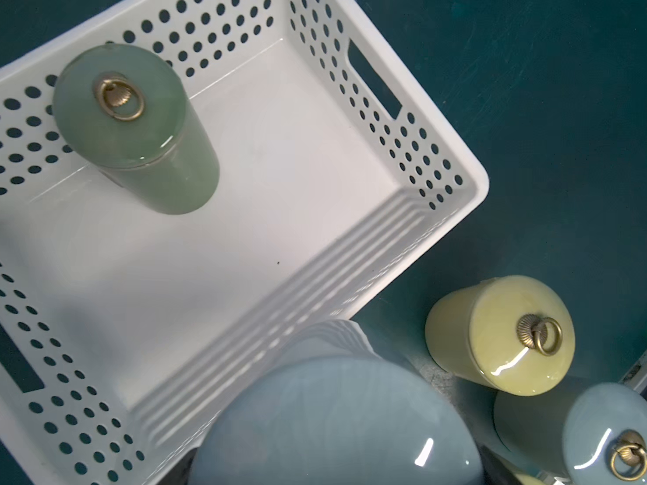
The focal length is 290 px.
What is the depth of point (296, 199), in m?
0.28
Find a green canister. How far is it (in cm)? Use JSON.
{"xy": [127, 121], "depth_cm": 17.7}
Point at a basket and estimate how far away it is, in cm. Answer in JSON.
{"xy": [110, 314], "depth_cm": 24.7}
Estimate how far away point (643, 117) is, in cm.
34.5
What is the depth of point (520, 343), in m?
0.20
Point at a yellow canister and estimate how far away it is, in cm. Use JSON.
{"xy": [498, 331], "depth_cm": 20.0}
